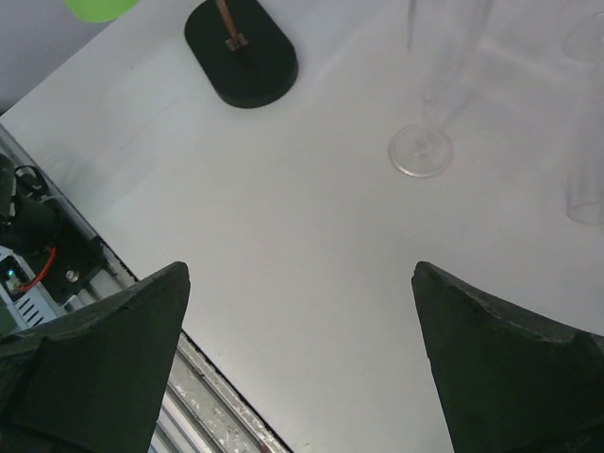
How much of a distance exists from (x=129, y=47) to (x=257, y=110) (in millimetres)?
264

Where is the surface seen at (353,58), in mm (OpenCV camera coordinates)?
(64, -221, 485)

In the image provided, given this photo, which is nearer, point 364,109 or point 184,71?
point 364,109

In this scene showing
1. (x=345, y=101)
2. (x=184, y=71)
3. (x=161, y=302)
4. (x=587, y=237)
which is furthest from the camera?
(x=184, y=71)

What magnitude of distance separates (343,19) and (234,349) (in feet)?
1.505

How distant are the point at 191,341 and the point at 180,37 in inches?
17.78

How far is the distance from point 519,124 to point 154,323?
1.441 ft

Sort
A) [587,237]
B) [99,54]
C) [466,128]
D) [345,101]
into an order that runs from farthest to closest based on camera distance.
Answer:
[99,54] → [345,101] → [466,128] → [587,237]

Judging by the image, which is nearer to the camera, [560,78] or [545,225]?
[545,225]

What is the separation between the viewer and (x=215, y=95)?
1.645 feet

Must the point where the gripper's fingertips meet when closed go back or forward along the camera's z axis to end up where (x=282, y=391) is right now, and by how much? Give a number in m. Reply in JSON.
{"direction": "forward", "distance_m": 0.197}

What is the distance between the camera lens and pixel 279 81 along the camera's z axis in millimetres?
470

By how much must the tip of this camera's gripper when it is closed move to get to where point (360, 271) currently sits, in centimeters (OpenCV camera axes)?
(5.9, 2.9, 22.9)

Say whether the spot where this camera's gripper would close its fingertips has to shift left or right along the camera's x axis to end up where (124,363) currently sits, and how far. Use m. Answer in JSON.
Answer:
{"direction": "left", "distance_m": 0.044}

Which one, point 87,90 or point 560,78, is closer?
point 560,78

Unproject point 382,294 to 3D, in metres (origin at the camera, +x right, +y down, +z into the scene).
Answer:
(0.077, 0.068, 0.365)

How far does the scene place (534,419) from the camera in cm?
7.3

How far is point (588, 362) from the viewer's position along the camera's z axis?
59 millimetres

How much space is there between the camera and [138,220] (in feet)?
1.463

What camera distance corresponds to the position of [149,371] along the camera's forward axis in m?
0.109

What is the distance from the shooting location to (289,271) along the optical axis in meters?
0.390

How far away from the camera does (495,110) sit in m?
0.422

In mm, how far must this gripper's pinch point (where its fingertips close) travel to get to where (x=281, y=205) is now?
276

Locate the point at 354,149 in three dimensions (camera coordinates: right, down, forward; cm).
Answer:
(5.8, -9.0, 43.3)

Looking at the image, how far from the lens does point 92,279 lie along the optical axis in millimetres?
427

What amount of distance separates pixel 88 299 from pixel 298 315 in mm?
246

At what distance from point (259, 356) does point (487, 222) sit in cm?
26.7
